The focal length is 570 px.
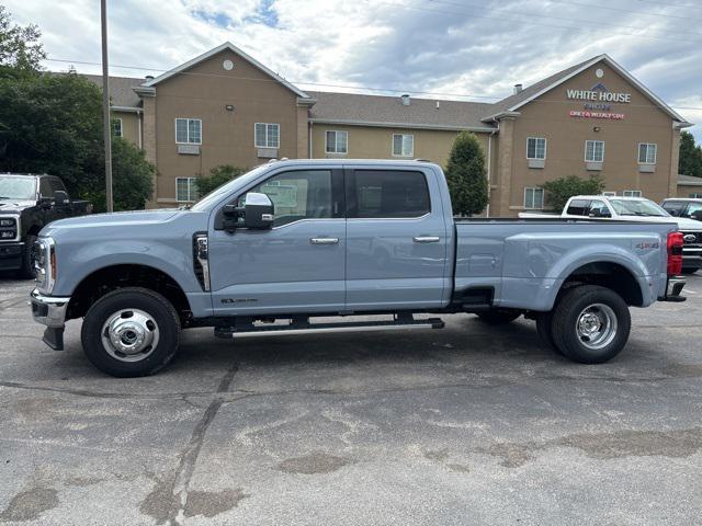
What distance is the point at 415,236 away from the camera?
5547mm

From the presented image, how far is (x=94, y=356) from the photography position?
5152mm

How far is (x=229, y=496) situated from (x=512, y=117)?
117ft

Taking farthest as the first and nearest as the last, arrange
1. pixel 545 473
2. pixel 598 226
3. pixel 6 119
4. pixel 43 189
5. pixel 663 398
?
1. pixel 6 119
2. pixel 43 189
3. pixel 598 226
4. pixel 663 398
5. pixel 545 473

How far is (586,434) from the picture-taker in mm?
4137

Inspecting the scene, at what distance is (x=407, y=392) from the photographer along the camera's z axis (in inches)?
196

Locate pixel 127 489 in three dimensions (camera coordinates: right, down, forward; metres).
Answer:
(-1.29, 1.31, 3.28)

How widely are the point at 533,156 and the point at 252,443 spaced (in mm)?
35430

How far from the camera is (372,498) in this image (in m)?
3.20

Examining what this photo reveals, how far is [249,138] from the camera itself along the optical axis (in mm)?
32219

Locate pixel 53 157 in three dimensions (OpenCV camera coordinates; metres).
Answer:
(-10.87, -3.86, 20.64)

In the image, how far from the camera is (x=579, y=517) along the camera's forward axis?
3.02m

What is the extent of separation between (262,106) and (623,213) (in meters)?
23.0

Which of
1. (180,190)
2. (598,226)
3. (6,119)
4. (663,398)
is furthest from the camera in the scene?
(180,190)

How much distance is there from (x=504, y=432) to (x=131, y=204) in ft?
79.8

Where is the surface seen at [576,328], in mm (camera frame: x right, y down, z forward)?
(2347, 680, 5891)

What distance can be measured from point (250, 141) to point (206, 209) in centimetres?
2808

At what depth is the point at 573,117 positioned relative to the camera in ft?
119

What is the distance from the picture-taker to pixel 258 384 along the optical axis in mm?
5188

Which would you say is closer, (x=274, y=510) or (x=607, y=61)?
(x=274, y=510)

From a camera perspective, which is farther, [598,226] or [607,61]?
[607,61]

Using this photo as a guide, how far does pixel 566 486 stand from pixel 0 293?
1023 cm

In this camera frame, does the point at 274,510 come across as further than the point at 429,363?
No
